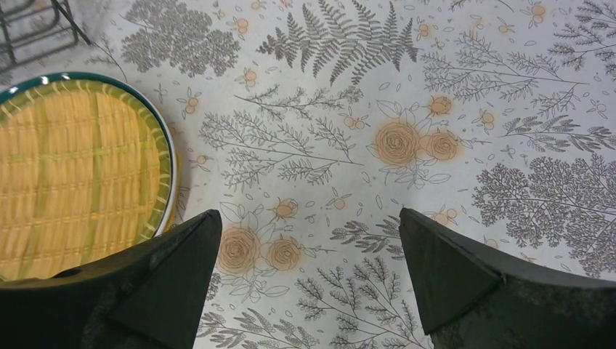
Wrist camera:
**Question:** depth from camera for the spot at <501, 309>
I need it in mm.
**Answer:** 69 millimeters

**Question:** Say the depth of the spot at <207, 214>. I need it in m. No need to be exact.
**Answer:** 0.13 meters

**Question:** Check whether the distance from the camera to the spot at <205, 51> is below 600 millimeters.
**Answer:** yep

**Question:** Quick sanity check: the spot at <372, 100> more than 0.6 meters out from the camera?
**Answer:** nope

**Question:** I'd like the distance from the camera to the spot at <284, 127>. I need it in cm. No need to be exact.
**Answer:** 29 centimeters

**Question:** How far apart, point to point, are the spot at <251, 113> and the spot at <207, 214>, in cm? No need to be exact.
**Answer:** 18 centimeters

